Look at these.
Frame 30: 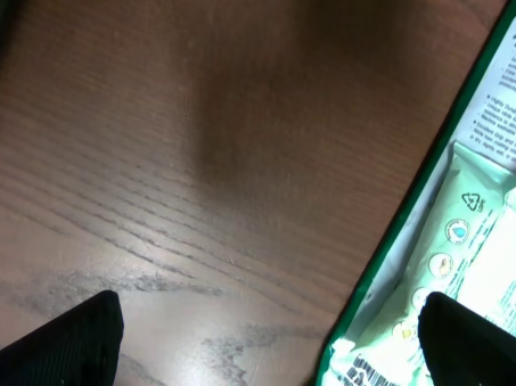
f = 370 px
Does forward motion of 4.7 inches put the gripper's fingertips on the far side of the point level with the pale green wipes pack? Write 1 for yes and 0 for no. 1
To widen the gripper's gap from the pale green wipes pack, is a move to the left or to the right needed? left
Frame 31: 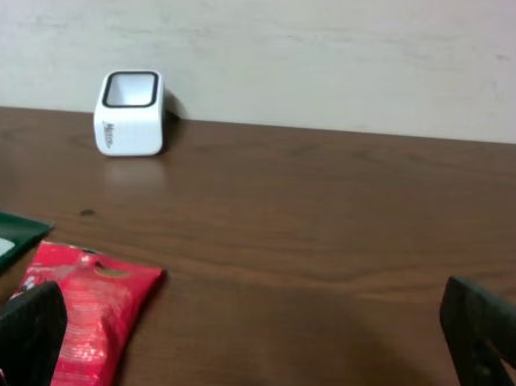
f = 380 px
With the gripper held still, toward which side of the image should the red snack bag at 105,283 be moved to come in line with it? right
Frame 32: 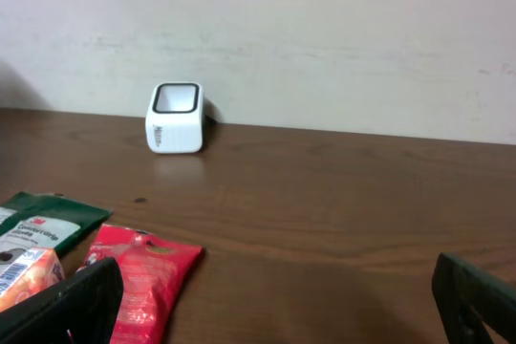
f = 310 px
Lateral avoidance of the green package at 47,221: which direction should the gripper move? right
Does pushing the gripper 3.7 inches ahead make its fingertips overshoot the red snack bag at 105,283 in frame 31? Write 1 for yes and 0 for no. 0
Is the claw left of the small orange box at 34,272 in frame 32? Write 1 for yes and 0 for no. 0
